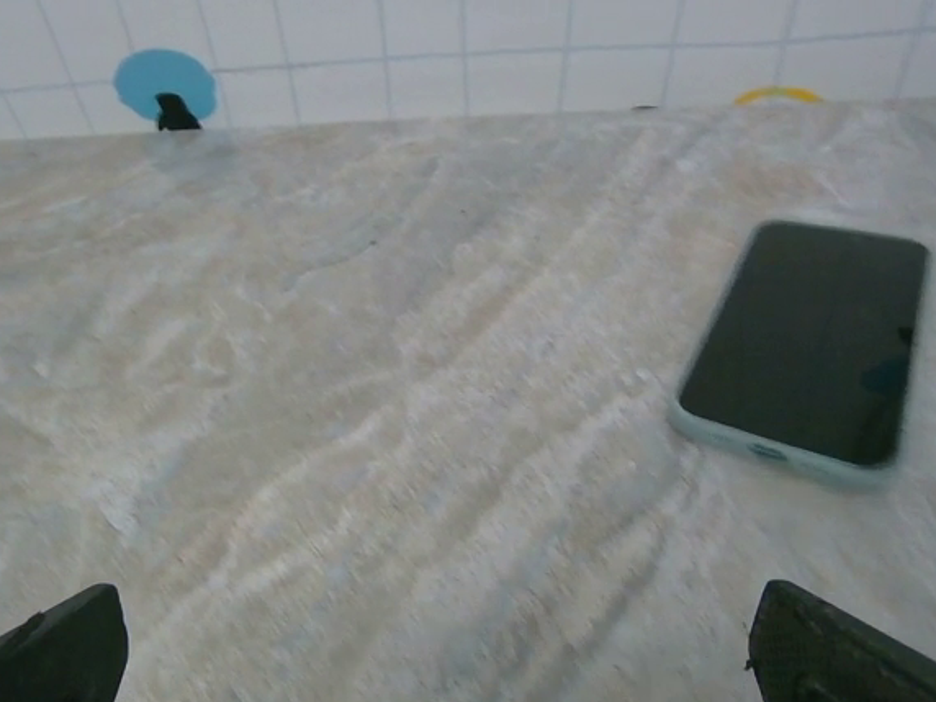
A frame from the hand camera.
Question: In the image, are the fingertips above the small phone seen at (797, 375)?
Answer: no

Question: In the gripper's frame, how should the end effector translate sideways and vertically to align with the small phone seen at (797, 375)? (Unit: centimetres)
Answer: right: 13.1 and down: 2.6

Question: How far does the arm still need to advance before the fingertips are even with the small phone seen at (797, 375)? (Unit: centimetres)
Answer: 14.1

